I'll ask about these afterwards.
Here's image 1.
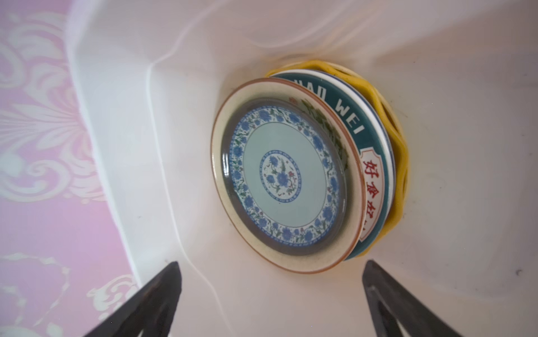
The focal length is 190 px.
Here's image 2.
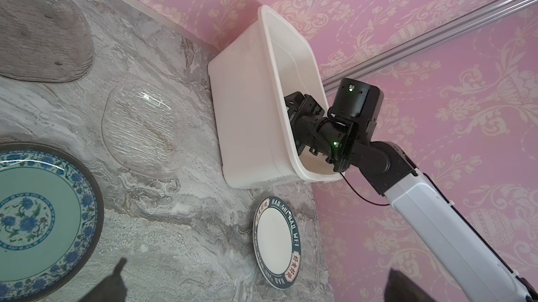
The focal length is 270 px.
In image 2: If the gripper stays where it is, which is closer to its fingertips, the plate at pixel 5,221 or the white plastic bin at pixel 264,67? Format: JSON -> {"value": "plate"}
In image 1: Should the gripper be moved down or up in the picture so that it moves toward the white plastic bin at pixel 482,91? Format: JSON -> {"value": "up"}
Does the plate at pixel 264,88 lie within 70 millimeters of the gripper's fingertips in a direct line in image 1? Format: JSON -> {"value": false}
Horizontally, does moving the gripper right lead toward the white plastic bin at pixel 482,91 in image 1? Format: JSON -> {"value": true}
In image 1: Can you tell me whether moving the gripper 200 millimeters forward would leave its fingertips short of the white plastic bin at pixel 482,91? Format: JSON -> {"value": false}
